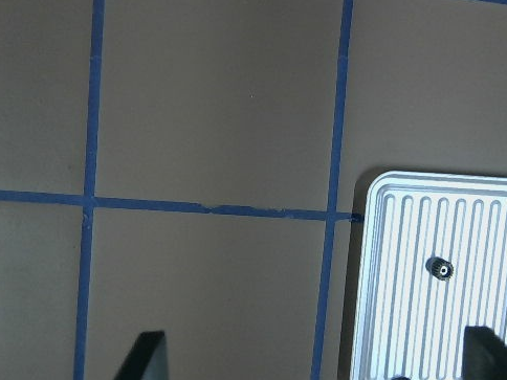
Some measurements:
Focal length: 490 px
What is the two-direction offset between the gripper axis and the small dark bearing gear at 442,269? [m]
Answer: Shift 0.17 m to the right and 0.09 m down.
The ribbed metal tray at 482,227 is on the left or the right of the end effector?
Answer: Right, no doubt.
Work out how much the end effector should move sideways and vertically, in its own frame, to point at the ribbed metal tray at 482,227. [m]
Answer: The alignment correction needed for the ribbed metal tray at 482,227 in the tool frame is 0.21 m to the right and 0.05 m down.
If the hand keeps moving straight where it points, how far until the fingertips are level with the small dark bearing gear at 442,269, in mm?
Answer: That'd be 353 mm.
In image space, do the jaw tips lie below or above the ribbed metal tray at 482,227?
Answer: In the picture, the jaw tips are below the ribbed metal tray at 482,227.
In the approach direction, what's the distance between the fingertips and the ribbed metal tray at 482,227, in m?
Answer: Estimated 0.37 m.
